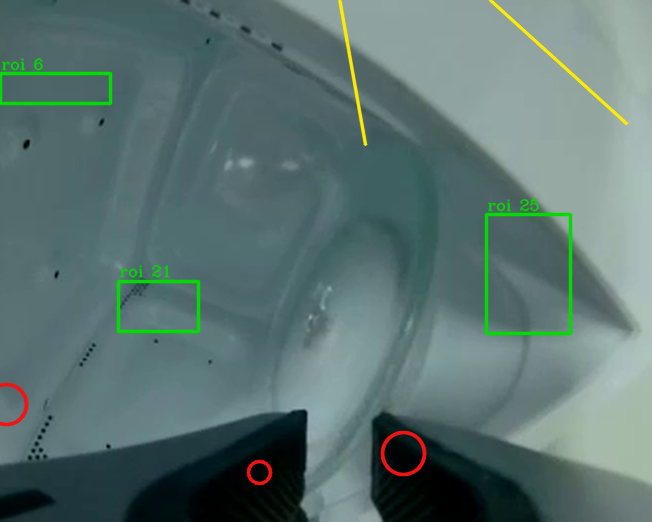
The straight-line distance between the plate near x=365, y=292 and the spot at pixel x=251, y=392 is 8 in.
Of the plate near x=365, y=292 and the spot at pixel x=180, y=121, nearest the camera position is the plate near x=365, y=292.
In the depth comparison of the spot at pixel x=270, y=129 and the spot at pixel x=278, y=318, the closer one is the spot at pixel x=270, y=129.
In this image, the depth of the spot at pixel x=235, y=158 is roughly 10 in.
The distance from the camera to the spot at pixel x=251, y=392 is 12 in.
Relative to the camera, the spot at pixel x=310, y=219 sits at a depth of 12 in.
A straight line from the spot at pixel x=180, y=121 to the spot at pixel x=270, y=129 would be 3 in long.
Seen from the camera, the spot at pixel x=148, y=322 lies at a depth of 12 in.
